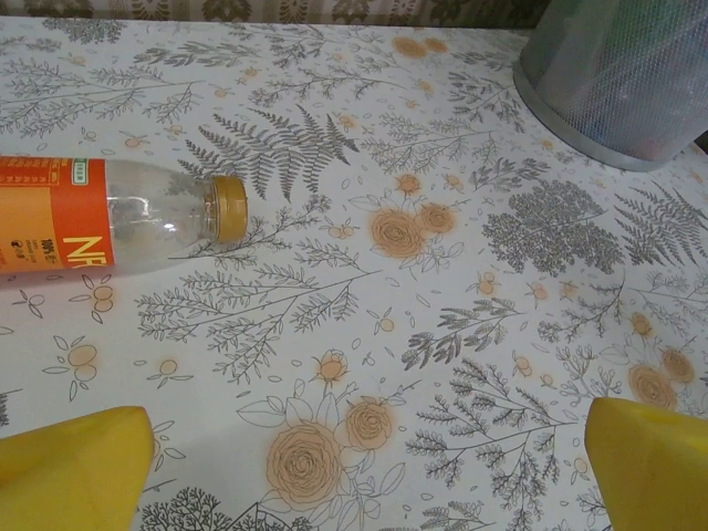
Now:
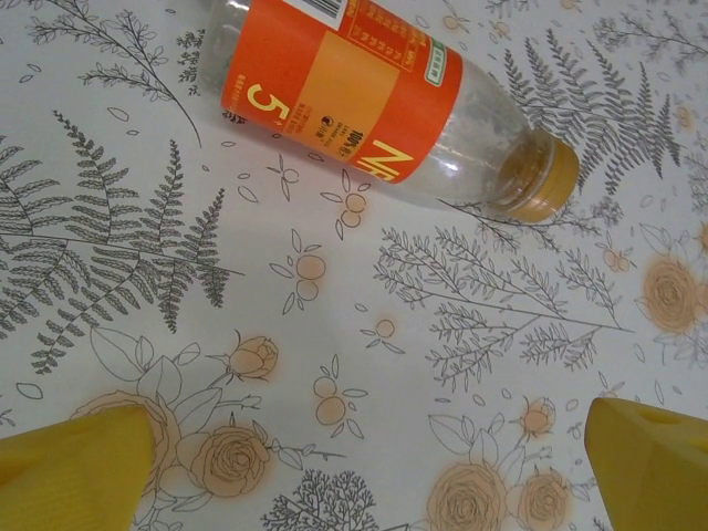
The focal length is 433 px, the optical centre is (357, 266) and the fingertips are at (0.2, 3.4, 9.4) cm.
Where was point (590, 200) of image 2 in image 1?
[300, 203]
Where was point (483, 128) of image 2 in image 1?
[156, 195]
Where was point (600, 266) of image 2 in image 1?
[330, 240]
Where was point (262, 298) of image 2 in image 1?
[46, 398]
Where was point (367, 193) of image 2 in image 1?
[111, 281]
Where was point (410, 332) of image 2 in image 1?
[192, 359]
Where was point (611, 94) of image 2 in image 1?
[283, 132]
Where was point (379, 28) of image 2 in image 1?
[22, 169]
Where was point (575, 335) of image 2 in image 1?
[334, 295]
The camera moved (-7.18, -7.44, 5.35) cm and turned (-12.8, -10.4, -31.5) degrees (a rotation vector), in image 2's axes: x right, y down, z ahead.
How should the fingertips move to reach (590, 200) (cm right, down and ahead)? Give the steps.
Same point in image 1: (300, 203)
Lens distortion: small
With the camera's turn undone = (300, 203) rotated by (12.8, 10.4, 31.5) degrees = (445, 103)
Shift in x = 445 - 590 = -145 px
Pixels from centre = 445 - 357 = 88 px
Depth = (focal length · move right - pixels from centre · move ahead) / shift = (433 · (-7.18) - 88 · 5.35) / (-145) = (-3108.94 - 470.8) / (-145) = -3579.74 / (-145) = 24.7 cm
Right of the camera = (x - centre x) · depth / focal length = (590 - 357) · 24.7 / 433 = 13.3 cm
Down from the camera = (y - centre y) · depth / focal length = (200 - 266) · 24.7 / 433 = -3.8 cm
From the fingertips = (right, down, depth) - fingertips = (13.3, -3.8, 24.7) - (0.2, 3.4, 9.4) = (13.1, -7.2, 15.3) cm
Between the fingers? no
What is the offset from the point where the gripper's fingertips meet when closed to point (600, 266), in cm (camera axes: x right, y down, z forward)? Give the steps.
Same point in image 1: (330, 240)
Lens distortion: small
With the camera's turn undone = (330, 240) rotated by (12.8, 10.4, 31.5) degrees = (451, 155)
Shift in x = 451 - 600 = -149 px
Pixels from centre = 451 - 357 = 94 px
Depth = (focal length · move right - pixels from centre · move ahead) / shift = (433 · (-7.18) - 94 · 5.35) / (-149) = (-3108.94 - 502.9) / (-149) = -3611.84 / (-149) = 24.2 cm
Right of the camera = (x - centre x) · depth / focal length = (600 - 357) · 24.2 / 433 = 13.6 cm
Down from the camera = (y - centre y) · depth / focal length = (266 - 266) · 24.2 / 433 = 0.0 cm
From the fingertips = (right, down, depth) - fingertips = (13.6, 0.0, 24.2) - (0.2, 3.4, 9.4) = (13.4, -3.4, 14.8) cm
Between the fingers? no
